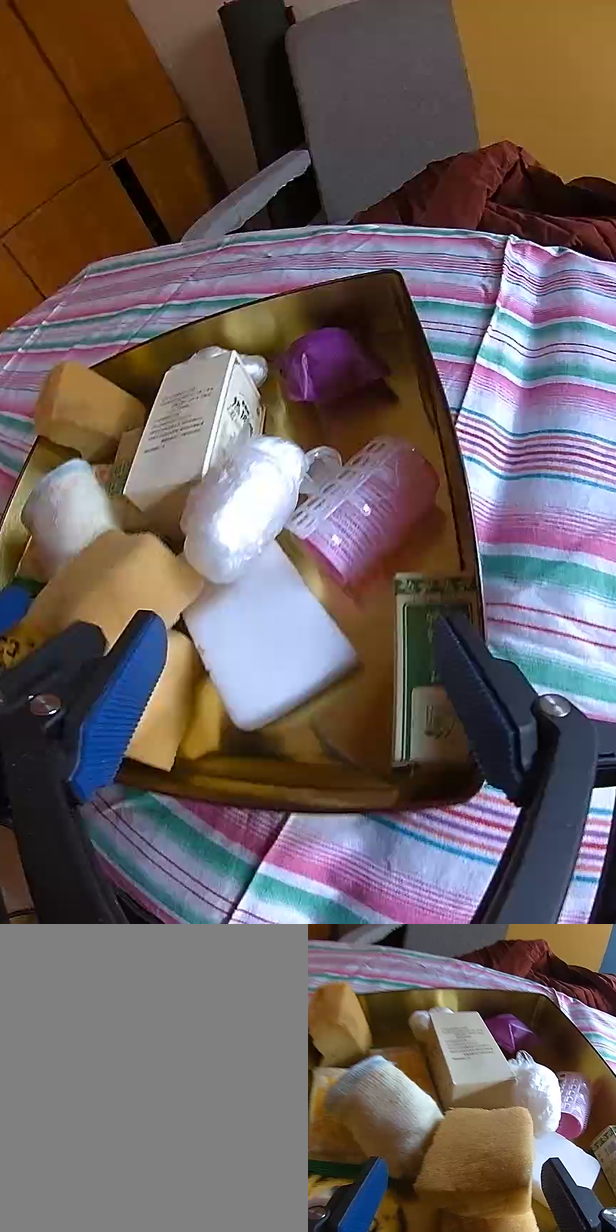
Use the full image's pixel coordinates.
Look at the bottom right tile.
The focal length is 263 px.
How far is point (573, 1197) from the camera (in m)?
0.08
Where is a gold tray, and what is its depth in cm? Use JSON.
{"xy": [576, 1035], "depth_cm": 26.9}
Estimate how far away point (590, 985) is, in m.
0.55
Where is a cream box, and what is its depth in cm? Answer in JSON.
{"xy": [469, 1056], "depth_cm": 20.4}
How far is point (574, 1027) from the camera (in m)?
0.27
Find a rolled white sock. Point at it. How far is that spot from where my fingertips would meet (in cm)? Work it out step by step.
Where the fingertips would meet: at (462, 1158), depth ≈ 13.1 cm
Rolled white sock: at (384, 1107), depth ≈ 14.8 cm
Ahead = object depth - fingertip depth = 14.8 - 13.1 = 1.7 cm
Right of the fingertips ≈ -4.6 cm
Down from the fingertips ≈ -2.5 cm
Distance = √(ahead² + right² + down²) = √(1.7² + (-4.6)² + (-2.5)²) = 5.5 cm
